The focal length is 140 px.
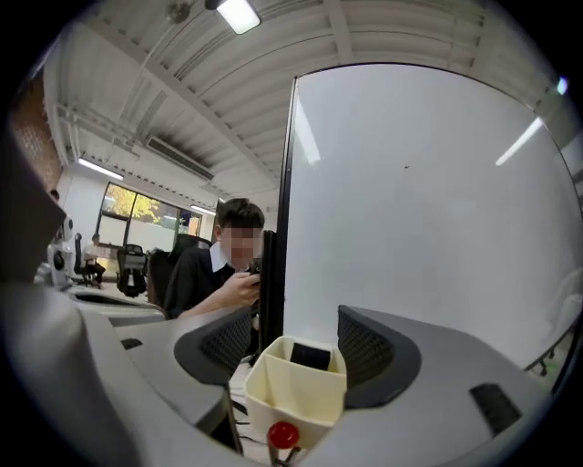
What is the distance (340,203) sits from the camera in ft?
0.670

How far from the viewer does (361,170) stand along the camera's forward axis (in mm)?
201

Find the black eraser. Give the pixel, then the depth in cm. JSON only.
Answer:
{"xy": [310, 357], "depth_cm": 14.8}

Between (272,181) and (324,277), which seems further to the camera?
(272,181)

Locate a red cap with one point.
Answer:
(281, 435)

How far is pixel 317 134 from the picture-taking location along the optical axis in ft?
0.813

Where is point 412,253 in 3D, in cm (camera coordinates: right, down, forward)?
(16.3, 2.8, 15.3)

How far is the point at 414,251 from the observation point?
5.97 inches

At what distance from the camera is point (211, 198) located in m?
3.276

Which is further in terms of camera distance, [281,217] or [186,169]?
[186,169]

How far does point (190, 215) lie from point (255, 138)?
119.85 inches

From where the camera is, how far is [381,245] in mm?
171

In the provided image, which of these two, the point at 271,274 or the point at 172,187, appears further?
the point at 172,187

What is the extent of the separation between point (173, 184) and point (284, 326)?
3.925 m

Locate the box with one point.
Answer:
(293,395)

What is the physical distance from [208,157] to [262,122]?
1.286 meters

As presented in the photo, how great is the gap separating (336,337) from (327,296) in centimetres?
6.4

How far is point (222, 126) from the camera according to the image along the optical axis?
5.169ft

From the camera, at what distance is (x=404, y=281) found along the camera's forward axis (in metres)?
0.150

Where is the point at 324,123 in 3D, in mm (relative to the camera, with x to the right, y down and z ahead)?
(69, -236, 248)
